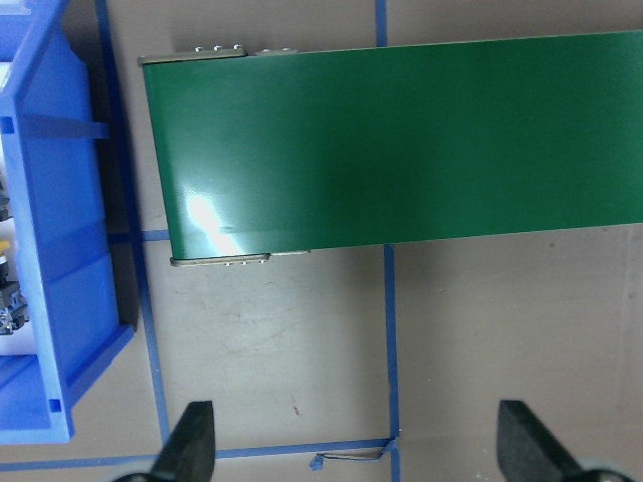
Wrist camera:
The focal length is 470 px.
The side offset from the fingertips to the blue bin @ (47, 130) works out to 20.5 cm to the left.
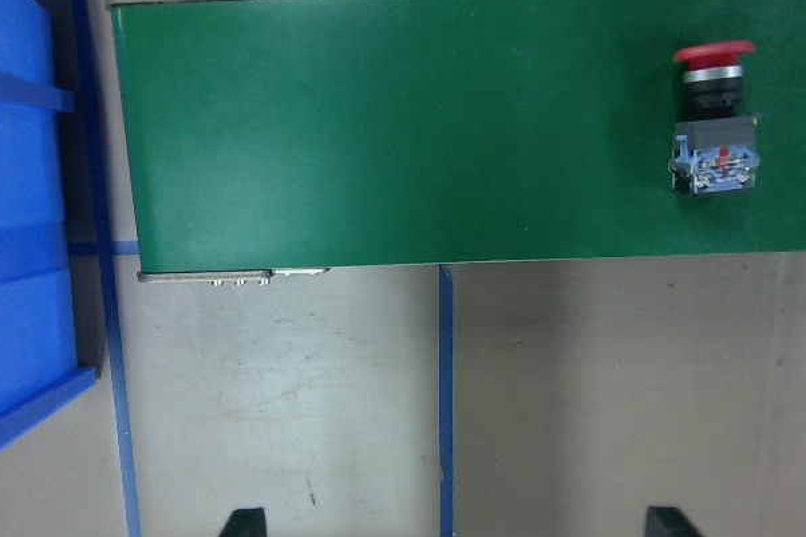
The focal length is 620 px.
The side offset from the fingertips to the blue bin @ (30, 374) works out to 25.3 cm to the left.
